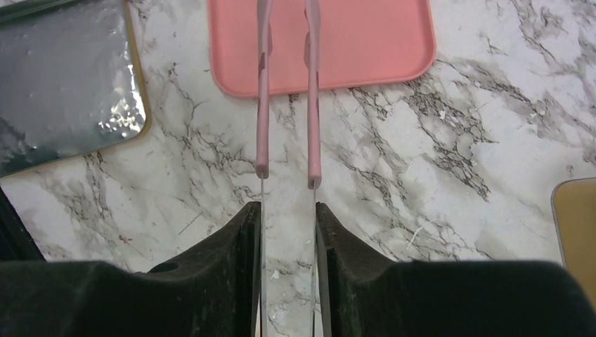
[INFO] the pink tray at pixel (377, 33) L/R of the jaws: right
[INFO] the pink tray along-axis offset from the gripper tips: 22.3 cm
